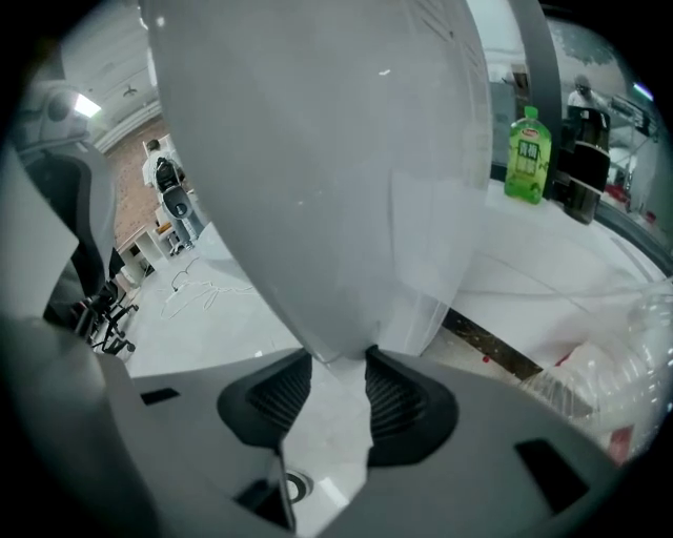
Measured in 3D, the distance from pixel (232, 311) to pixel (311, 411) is 60 centimeters.
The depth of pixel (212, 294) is 83 centimeters.
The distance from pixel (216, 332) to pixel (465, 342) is 98 centimeters.
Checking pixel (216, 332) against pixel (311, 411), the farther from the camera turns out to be pixel (216, 332).
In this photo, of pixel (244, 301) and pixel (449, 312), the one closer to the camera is pixel (449, 312).
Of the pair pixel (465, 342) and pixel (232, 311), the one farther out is pixel (232, 311).
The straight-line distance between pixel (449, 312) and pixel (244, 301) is 87 centimeters.
